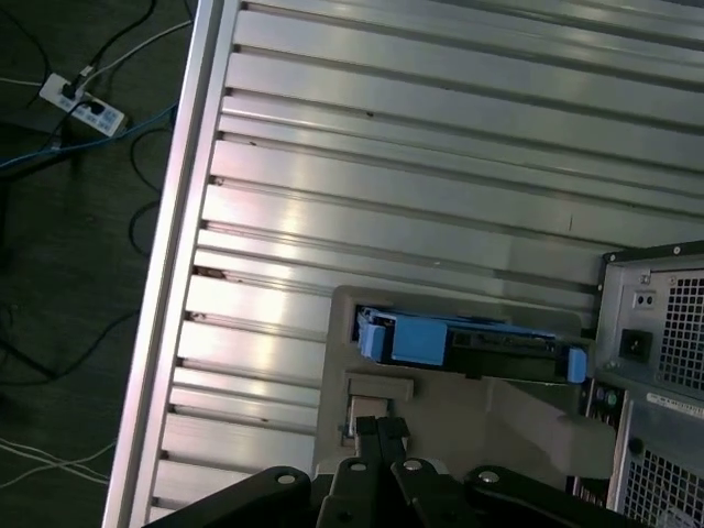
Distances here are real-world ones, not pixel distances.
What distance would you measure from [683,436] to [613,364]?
0.098 m

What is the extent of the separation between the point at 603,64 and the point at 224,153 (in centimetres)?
35.2

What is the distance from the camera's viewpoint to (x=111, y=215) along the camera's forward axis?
1.191 m

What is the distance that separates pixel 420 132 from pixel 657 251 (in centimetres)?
20.8

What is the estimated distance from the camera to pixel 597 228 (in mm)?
387

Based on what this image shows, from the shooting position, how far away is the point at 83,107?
118.5cm

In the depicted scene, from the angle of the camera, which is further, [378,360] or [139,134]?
[139,134]

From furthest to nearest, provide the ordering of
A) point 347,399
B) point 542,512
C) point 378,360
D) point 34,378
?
point 34,378, point 347,399, point 378,360, point 542,512

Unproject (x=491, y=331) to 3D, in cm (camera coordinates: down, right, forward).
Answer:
(3.3, 7.6, 23.3)

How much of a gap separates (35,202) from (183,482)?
3.755 ft

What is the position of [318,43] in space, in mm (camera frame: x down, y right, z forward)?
(-202, -28, 389)

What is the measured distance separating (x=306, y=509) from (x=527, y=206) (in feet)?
1.140

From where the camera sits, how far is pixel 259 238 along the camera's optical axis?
0.380m

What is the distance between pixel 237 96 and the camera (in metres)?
0.387

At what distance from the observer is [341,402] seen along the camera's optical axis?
0.364 meters

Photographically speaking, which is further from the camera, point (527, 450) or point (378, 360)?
point (527, 450)

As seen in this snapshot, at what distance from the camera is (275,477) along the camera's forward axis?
105 mm

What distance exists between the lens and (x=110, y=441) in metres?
1.169

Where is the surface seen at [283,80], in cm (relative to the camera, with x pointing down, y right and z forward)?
(-16.7, -5.9, 38.6)

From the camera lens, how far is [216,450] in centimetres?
37.1

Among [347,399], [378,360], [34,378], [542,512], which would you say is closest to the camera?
[542,512]

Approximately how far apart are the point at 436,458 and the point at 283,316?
0.579ft
